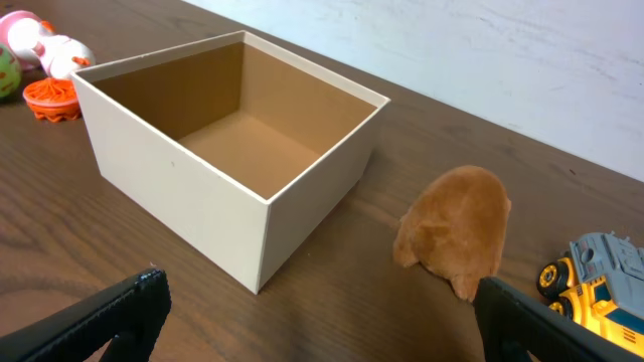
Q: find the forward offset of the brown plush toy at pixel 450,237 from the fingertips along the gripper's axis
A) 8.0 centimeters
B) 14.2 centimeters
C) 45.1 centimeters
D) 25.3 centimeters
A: B
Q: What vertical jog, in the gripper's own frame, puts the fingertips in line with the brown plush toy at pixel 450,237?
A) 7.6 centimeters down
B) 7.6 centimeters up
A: A
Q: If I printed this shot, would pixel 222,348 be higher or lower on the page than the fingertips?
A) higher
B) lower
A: B
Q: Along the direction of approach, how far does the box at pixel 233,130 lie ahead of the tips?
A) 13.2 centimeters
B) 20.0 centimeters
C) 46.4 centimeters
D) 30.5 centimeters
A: D
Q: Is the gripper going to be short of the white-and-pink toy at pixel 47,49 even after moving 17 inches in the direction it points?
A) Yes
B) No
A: B
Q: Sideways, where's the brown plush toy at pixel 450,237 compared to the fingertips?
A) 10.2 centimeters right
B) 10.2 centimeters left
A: A
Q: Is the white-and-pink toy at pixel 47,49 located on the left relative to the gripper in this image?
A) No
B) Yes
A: B
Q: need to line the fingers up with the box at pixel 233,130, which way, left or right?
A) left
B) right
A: A
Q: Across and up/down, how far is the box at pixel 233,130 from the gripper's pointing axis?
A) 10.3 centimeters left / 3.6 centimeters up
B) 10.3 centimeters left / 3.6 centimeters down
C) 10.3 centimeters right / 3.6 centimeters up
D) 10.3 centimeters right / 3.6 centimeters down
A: B
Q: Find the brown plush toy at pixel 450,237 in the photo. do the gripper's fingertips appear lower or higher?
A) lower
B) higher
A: A
